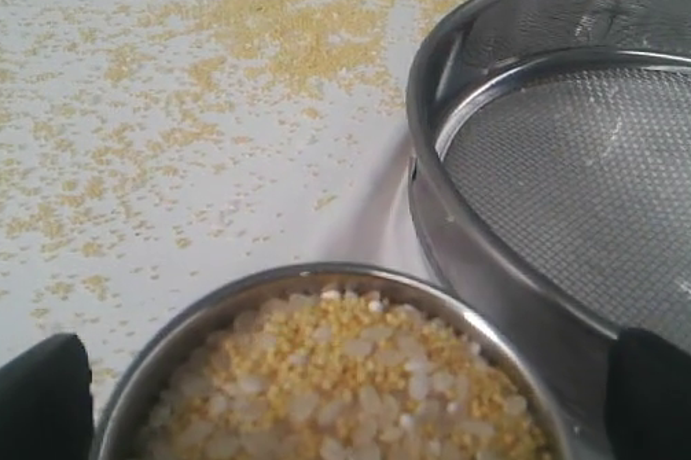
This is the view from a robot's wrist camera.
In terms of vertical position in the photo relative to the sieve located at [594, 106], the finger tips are further down.
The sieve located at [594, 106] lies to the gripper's right.
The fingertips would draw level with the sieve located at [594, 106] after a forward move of 17 cm.
